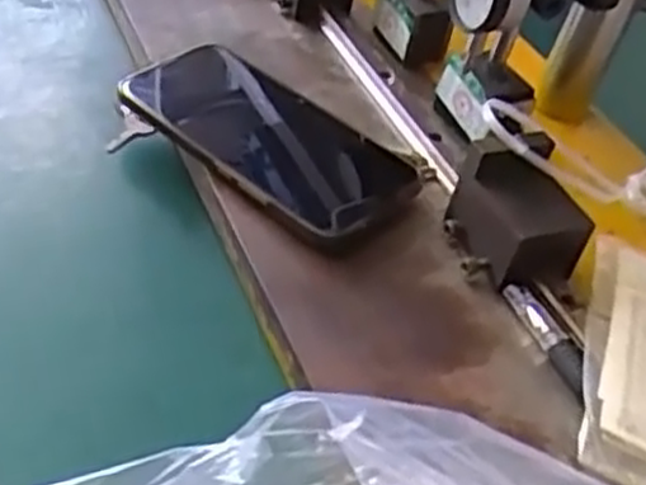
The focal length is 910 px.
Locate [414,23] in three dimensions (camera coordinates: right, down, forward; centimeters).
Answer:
(5.3, -12.9, 54.1)

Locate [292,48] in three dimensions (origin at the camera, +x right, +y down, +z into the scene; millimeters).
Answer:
(-19, -119, 556)

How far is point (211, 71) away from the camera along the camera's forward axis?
21.26 inches

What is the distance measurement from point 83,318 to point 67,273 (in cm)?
2.9

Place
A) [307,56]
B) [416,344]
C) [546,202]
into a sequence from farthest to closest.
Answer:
[307,56] > [546,202] > [416,344]

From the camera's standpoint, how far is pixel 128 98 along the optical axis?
49.1 centimetres

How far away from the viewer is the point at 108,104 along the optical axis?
1.695 feet

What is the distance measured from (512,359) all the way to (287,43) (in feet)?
0.837

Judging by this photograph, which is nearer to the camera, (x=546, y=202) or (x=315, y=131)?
(x=546, y=202)

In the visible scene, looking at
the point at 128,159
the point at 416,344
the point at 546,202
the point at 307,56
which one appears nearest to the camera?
the point at 416,344

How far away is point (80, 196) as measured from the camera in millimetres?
468

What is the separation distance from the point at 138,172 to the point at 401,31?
18.8 cm

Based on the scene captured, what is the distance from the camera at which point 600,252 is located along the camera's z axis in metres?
0.445

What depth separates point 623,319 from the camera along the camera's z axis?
1.347ft

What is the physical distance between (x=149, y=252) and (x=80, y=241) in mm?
34

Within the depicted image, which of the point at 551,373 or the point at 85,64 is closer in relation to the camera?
the point at 551,373

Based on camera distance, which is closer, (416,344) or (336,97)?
(416,344)

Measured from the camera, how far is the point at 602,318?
16.04 inches

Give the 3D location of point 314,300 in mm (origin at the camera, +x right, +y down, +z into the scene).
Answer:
(-5, 25, 404)

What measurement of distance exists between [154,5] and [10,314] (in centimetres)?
24.1

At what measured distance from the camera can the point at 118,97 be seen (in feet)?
1.666

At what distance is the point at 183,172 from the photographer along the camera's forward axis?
48.9 cm

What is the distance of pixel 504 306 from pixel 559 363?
0.040 m
